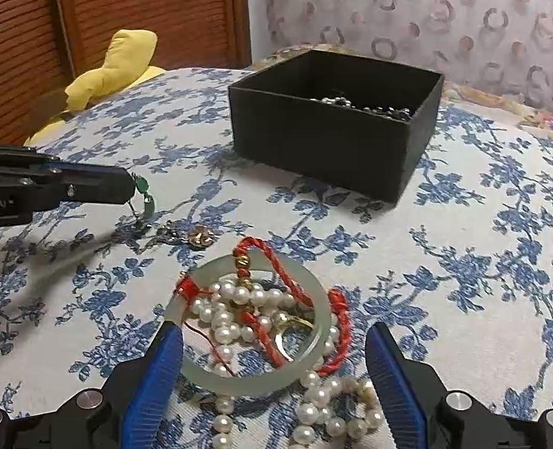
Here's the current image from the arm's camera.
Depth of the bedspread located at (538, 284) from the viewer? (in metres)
0.16 metres or so.
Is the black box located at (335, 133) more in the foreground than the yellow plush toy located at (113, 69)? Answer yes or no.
Yes
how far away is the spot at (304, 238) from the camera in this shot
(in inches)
Roughly 8 inches.
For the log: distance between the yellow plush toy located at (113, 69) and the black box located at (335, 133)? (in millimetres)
That's roughly 597 millimetres.
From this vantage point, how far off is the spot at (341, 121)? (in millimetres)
Depth: 204 millimetres.
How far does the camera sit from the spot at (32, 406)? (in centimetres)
It's roughly 12 centimetres from the lens.
